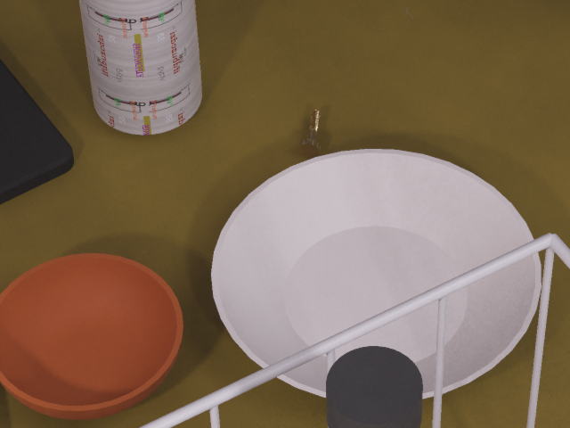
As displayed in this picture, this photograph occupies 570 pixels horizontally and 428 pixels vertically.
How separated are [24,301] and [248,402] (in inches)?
4.89

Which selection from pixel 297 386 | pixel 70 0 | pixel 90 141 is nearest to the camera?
pixel 297 386

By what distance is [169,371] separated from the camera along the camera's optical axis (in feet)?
3.192

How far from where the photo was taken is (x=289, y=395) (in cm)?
99.2

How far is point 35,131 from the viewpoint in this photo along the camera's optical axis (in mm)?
1098

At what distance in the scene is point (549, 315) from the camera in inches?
40.19

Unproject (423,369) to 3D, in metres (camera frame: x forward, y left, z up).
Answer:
(0.990, -0.068, -0.076)

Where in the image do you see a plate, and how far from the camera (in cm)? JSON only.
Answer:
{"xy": [371, 259], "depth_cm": 104.3}

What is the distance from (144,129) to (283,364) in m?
0.391

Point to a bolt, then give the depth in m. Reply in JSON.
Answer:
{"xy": [310, 144], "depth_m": 1.087}

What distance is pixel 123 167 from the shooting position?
3.594 ft

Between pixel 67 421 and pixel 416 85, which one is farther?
pixel 416 85

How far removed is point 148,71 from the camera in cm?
106.7

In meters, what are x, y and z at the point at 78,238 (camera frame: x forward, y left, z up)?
(1.063, 0.109, -0.013)

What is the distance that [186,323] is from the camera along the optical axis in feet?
3.358

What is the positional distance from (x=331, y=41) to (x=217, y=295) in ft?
0.704

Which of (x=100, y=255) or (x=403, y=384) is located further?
(x=100, y=255)

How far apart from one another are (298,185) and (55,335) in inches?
5.91

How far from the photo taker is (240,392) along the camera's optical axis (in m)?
0.724
